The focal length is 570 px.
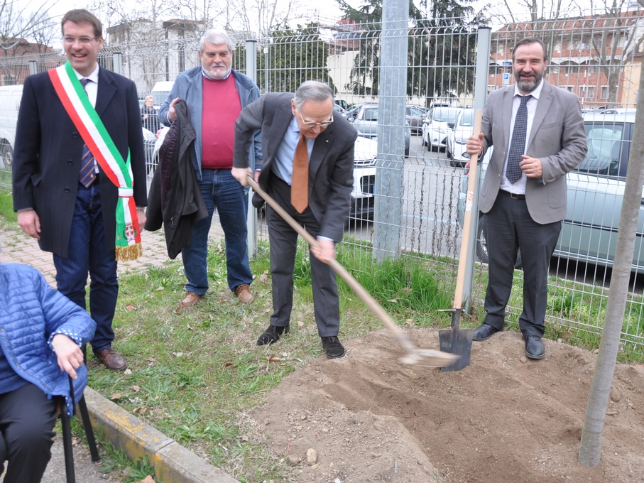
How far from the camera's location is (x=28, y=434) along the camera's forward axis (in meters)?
2.49

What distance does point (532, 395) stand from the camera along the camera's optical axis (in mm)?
3659

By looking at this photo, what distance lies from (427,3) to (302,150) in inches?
102

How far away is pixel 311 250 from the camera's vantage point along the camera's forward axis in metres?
3.92

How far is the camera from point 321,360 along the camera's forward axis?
4.14 m

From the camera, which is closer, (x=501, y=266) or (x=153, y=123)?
(x=501, y=266)

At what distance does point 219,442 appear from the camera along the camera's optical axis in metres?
3.23

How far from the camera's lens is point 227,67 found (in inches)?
186

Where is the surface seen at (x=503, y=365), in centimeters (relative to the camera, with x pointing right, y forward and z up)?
(129, 404, -88)

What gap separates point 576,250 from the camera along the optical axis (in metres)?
4.64

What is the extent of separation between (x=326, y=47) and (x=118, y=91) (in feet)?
7.84

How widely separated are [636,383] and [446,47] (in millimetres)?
2931

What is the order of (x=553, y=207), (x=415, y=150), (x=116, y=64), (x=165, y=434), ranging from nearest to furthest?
(x=165, y=434) → (x=553, y=207) → (x=415, y=150) → (x=116, y=64)

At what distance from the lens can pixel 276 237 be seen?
4216 millimetres

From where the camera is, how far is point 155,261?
674 cm

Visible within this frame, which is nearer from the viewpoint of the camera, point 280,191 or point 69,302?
point 69,302

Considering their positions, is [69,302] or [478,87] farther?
[478,87]

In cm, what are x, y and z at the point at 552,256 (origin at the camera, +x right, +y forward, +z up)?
(194, 477, -12)

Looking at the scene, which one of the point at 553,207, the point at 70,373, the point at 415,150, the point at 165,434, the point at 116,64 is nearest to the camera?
the point at 70,373

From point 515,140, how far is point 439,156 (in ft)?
2.81

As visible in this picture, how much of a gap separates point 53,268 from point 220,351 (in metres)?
3.11

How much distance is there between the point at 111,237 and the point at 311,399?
172 cm

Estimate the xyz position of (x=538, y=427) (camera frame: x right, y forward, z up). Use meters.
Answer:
(1.26, 3.31, -1.08)
